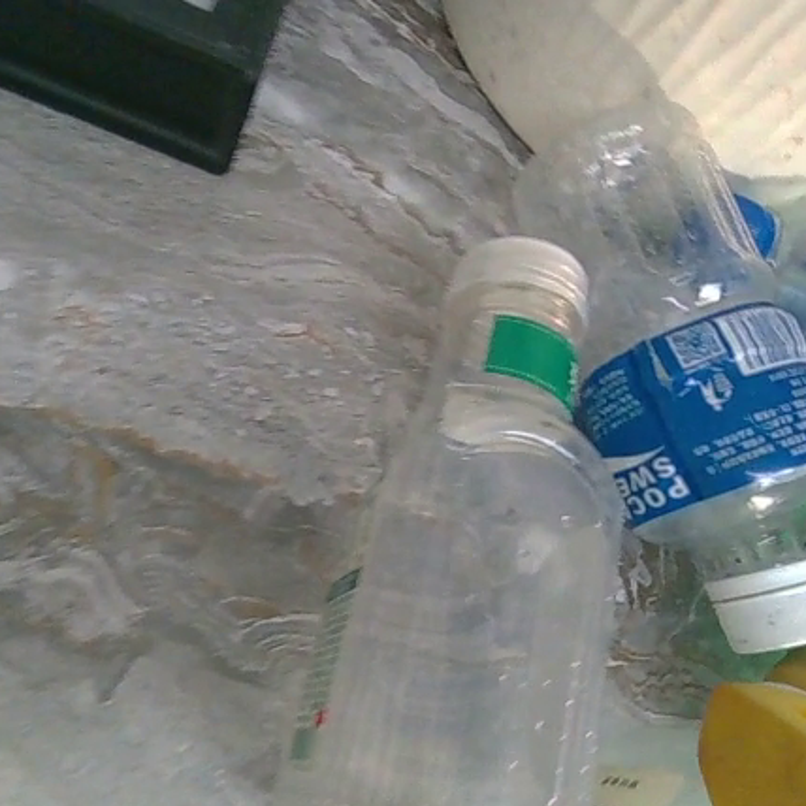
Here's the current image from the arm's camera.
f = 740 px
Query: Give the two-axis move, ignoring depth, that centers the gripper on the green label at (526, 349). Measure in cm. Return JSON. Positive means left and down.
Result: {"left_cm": -5.1, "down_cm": -1.4}
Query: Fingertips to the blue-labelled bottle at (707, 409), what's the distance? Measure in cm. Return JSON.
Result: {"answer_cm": 15.1}
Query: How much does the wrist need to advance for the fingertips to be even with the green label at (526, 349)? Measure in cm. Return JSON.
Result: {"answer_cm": 11.3}
